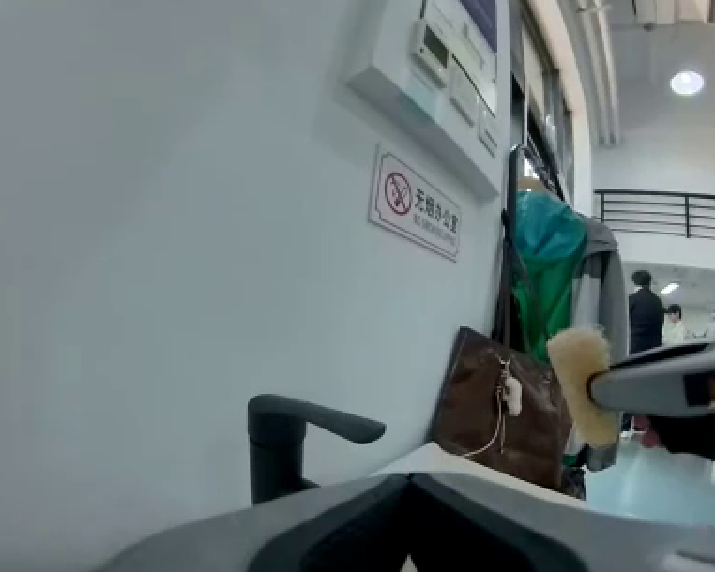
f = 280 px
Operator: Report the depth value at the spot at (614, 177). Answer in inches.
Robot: 152.9 inches or so.
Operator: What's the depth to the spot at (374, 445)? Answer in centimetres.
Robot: I'd say 40.0 centimetres.
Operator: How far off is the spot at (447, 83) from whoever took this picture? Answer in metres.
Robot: 0.430 metres or so.
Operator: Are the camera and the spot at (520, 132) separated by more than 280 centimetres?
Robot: no
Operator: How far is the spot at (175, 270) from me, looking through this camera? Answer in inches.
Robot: Around 9.2 inches.
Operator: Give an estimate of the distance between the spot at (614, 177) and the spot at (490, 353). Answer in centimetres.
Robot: Close to 588.1 centimetres.
